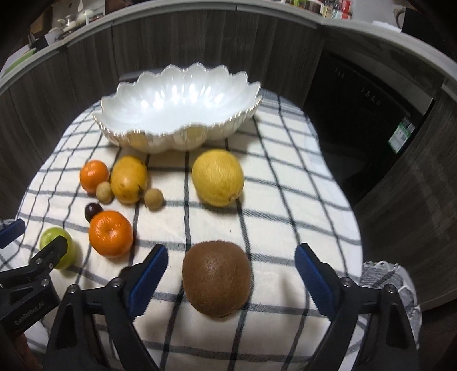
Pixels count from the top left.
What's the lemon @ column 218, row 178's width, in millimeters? 50
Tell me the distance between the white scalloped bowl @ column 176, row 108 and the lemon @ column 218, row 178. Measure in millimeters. 232
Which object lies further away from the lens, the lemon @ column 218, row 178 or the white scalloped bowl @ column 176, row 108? white scalloped bowl
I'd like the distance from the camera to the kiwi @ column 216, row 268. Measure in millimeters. 113
